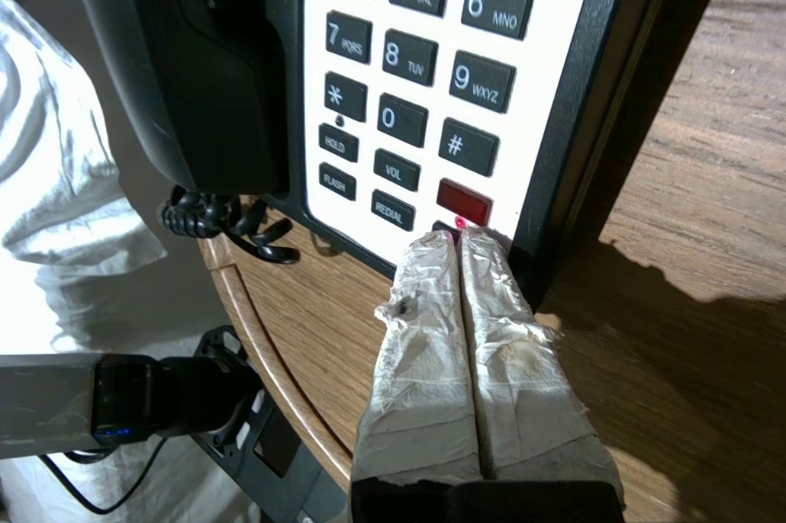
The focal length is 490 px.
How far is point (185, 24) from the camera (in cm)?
12.9
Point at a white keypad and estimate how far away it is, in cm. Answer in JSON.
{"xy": [394, 152], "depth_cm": 13.5}
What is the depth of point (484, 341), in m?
0.091
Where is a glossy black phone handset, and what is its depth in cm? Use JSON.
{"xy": [205, 91], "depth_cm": 14.2}
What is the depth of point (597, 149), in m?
0.111
